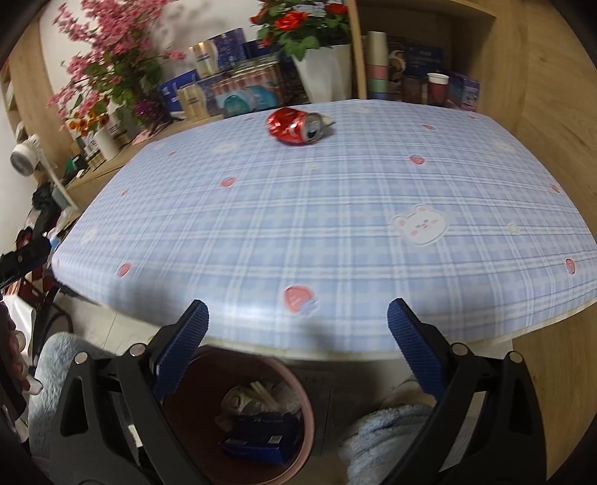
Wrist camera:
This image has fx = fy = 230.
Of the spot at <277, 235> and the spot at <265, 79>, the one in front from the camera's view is the spot at <277, 235>.
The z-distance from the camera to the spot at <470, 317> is 15.1 cm.
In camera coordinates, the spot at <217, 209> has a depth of 29.8 cm.
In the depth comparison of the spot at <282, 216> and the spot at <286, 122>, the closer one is the spot at <282, 216>.
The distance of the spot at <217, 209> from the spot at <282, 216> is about 9.8 cm.
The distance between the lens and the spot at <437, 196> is 24.8 cm.
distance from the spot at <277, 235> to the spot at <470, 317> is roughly 21.0 cm
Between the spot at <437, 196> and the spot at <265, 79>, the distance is 54.4 cm.
